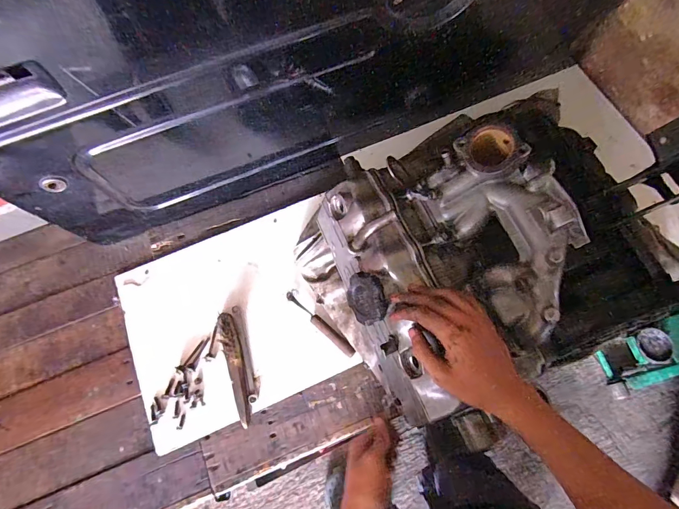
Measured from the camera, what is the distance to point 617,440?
117.4cm

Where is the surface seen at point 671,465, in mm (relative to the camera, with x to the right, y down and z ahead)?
(1047, 665, 1145)

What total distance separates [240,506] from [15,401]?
751 mm

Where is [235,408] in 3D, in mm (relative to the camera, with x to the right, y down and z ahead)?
(-181, 272, 678)

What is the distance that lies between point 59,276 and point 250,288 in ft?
1.331

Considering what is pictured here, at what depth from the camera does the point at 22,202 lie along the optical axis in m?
0.634

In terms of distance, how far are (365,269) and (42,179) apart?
1.732ft

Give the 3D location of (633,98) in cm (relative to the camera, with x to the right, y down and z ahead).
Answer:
(64.0, -33.9, 80.7)

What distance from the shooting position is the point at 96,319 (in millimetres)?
778

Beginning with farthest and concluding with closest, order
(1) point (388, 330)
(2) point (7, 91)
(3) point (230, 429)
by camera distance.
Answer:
(3) point (230, 429) > (2) point (7, 91) > (1) point (388, 330)

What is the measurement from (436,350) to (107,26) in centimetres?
59.2

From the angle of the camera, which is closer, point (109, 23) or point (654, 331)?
point (109, 23)

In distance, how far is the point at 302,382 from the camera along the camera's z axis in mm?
700

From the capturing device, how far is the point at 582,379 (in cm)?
123.1

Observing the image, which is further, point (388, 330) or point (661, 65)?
point (661, 65)

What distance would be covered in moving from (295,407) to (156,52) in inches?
24.48

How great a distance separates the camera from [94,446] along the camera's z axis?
0.687m

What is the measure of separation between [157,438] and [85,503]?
0.149 meters

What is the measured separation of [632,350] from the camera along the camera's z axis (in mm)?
1138

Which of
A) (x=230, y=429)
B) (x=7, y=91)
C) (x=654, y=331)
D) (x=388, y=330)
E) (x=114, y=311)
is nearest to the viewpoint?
(x=388, y=330)

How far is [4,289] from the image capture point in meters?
0.821

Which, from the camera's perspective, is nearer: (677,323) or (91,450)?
(91,450)

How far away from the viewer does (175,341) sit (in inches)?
28.66
